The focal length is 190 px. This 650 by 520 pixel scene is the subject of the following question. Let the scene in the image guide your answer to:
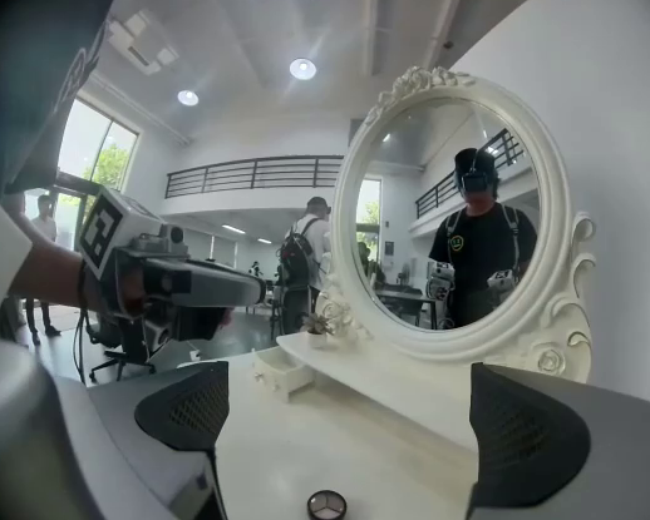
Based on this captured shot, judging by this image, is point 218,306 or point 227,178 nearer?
point 218,306

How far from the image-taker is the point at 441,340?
293 millimetres

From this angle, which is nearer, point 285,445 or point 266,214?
point 285,445

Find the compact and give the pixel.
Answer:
[326,506]

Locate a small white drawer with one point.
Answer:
[280, 369]

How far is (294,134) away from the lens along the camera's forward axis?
12.202 feet

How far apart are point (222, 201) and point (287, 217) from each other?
1.450 m

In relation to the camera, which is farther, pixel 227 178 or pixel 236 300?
pixel 227 178

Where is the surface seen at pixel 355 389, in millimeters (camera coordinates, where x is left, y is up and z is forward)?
(-52, -240, 305)

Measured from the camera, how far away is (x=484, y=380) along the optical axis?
66mm

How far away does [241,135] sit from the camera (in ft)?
12.544

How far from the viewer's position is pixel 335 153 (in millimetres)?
3630

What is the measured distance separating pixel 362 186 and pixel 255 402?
25.08 inches

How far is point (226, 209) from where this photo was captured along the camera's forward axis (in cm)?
377.9

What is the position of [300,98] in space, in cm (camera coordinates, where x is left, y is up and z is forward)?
(64.6, 368.8, 367.1)

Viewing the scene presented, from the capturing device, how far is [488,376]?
65mm

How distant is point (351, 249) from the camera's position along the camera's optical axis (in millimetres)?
534

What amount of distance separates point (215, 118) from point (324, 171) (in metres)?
3.237

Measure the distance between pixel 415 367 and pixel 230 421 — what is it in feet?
1.286
